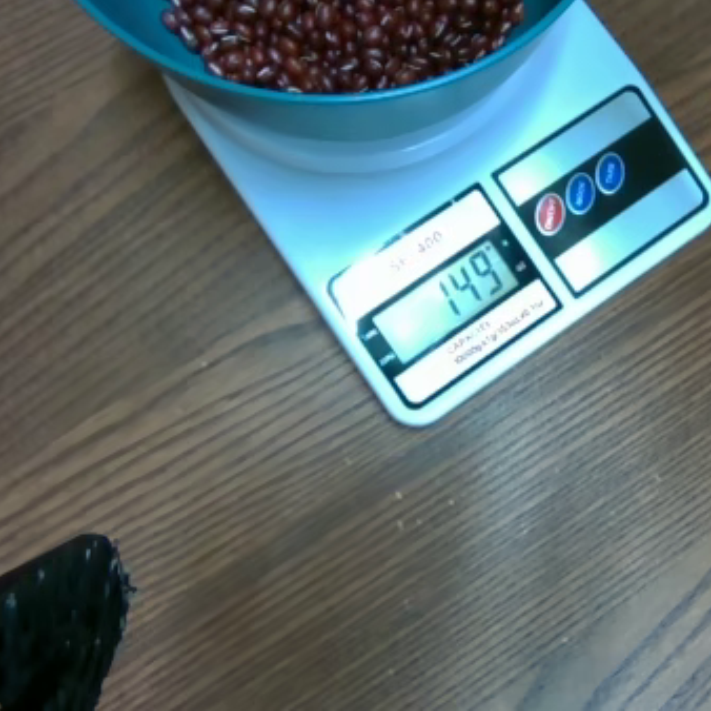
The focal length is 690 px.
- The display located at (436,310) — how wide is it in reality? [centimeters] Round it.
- About 2cm across.
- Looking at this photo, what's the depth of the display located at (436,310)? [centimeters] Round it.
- The camera is 25cm from the display located at (436,310).
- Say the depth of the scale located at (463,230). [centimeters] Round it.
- 25cm.
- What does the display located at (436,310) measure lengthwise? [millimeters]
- 51mm or so.
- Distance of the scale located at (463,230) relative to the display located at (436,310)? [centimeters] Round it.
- The distance is about 3cm.
